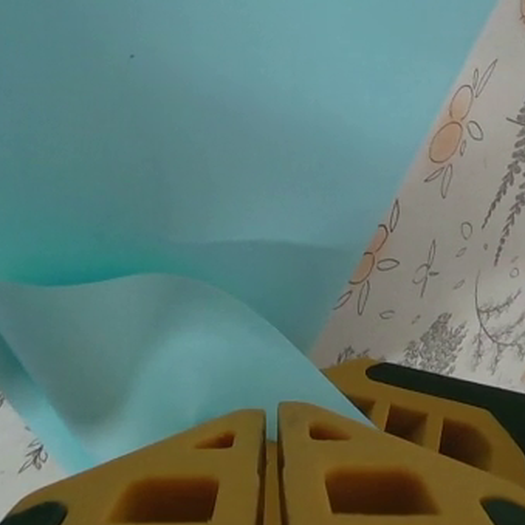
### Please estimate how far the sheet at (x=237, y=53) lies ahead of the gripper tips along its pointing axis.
1.0 in.

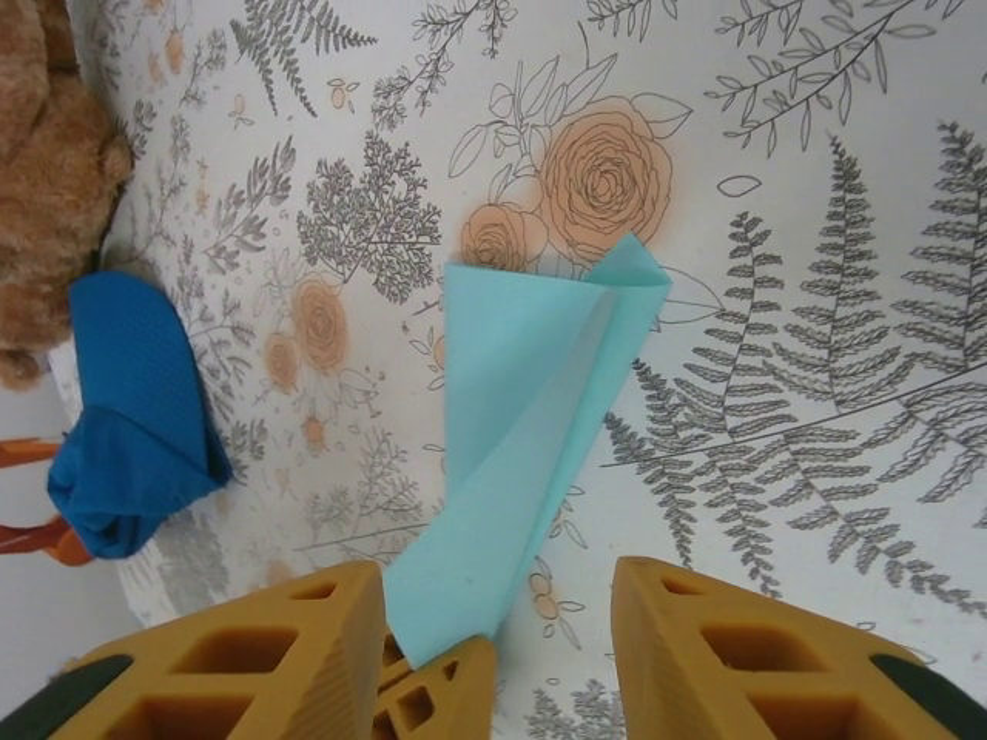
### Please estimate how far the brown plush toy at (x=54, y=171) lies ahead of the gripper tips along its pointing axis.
10.8 in.

